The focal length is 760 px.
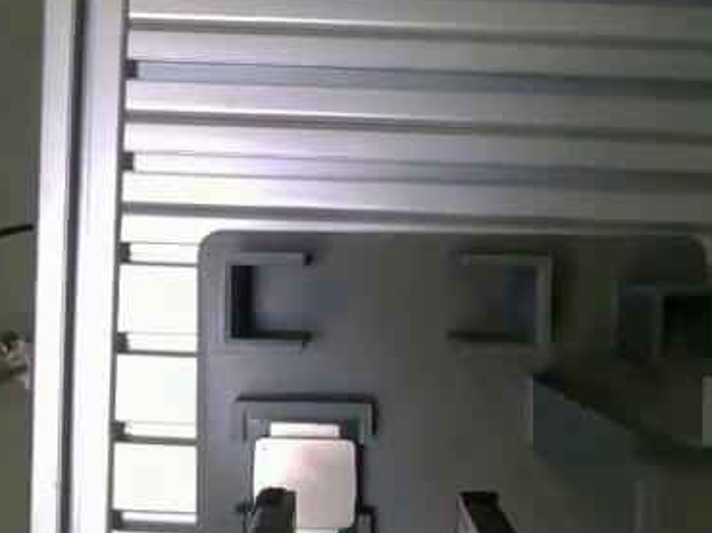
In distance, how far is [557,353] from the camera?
0.328 metres

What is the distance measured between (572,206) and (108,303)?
0.675 feet

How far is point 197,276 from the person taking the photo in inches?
12.82

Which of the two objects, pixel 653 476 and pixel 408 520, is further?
pixel 408 520

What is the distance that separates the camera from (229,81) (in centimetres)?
33.0

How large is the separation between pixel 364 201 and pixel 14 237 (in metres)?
0.960

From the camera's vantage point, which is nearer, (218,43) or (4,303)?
(218,43)

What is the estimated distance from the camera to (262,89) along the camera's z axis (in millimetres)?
330

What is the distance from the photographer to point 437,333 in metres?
0.326

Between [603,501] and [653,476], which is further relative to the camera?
[603,501]

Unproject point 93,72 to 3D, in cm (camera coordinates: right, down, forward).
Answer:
(-11.5, -8.5, 32.9)

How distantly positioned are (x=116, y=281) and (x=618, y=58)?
0.238 meters

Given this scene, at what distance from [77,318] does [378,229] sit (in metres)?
0.138

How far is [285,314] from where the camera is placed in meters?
0.324

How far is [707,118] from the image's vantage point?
336 millimetres

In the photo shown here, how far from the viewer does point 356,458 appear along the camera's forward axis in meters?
0.314

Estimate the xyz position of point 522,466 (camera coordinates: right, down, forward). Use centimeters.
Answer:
(7.1, 8.6, 32.8)
